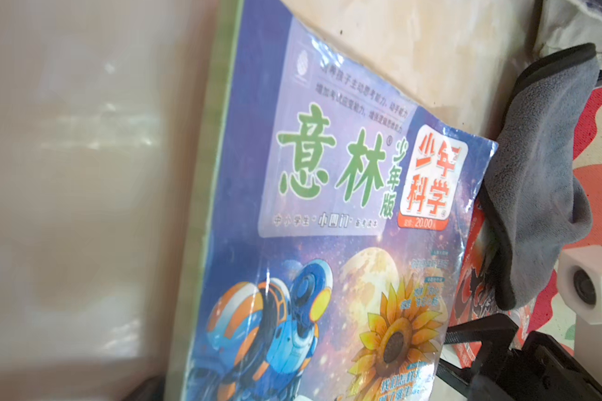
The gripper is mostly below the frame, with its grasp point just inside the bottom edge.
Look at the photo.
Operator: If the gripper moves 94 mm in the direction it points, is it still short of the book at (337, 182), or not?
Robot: no
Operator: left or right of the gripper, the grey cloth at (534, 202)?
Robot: Right, I think.
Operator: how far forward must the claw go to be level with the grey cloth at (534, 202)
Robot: It's 9 in.
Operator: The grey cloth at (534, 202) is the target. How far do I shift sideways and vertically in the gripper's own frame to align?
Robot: It's 9 in to the right and 2 in down in the gripper's frame.
